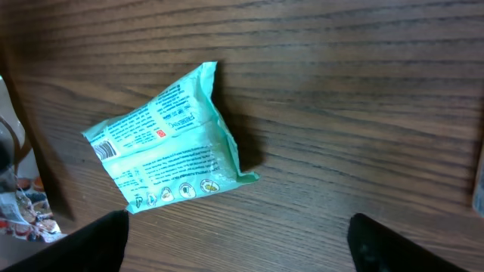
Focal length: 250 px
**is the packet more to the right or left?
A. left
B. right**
A. left

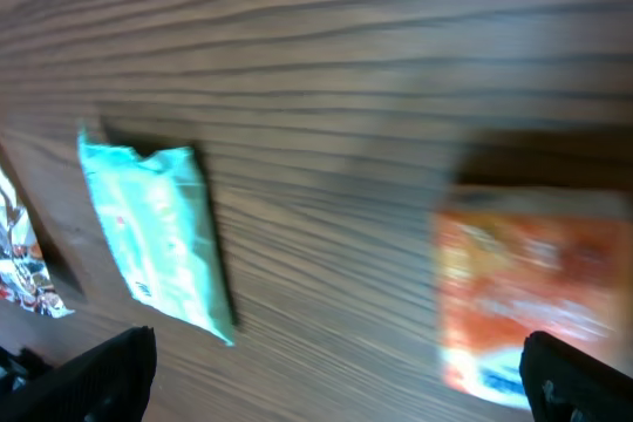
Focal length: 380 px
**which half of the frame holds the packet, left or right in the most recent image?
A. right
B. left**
A. right

